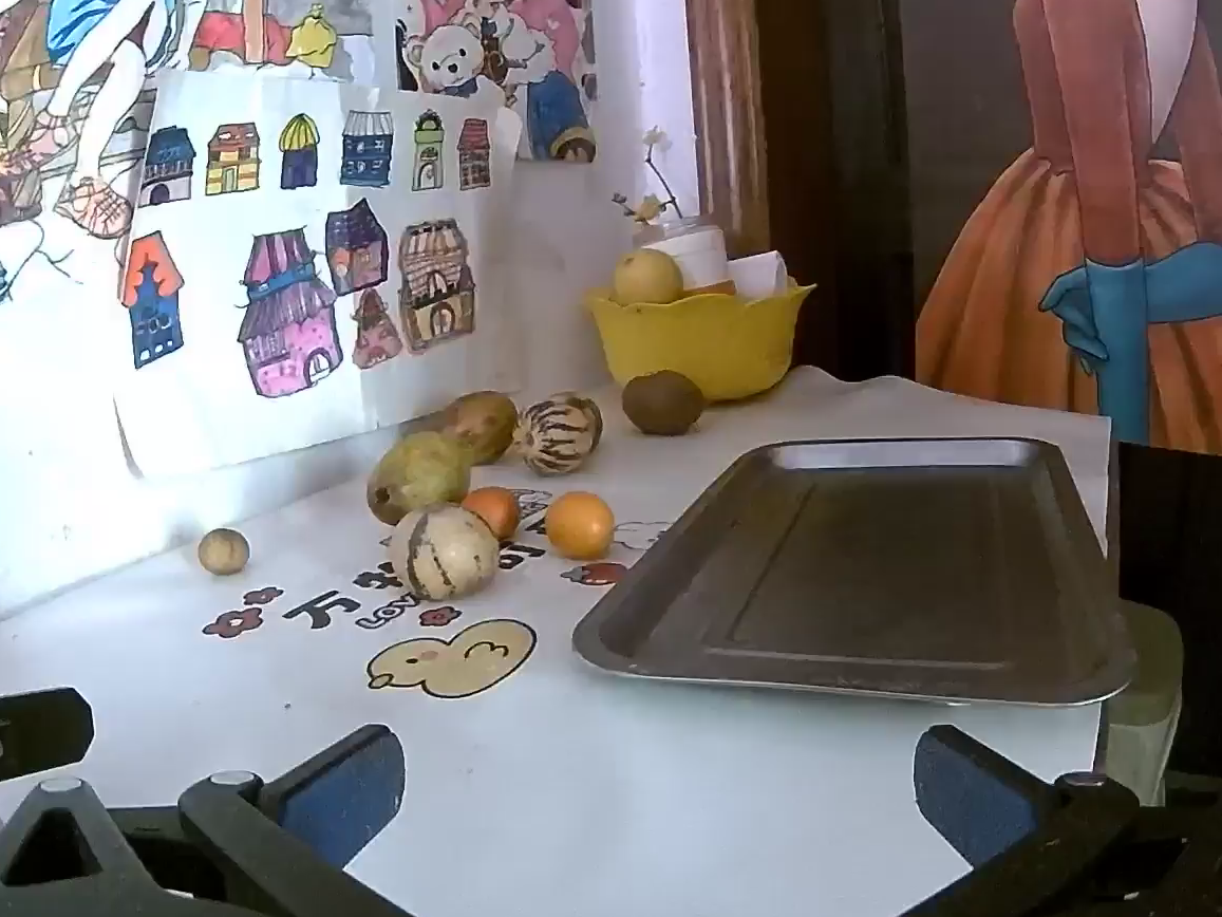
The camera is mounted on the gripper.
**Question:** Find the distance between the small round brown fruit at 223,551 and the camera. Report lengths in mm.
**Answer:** 383 mm

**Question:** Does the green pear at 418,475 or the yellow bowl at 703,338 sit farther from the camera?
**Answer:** the yellow bowl

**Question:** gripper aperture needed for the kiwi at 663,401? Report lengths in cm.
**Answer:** 6.4 cm

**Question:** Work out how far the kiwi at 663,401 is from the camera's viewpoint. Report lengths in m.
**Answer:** 0.587 m

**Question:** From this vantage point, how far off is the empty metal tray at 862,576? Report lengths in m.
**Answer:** 0.348 m

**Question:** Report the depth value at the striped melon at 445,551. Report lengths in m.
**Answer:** 0.339 m

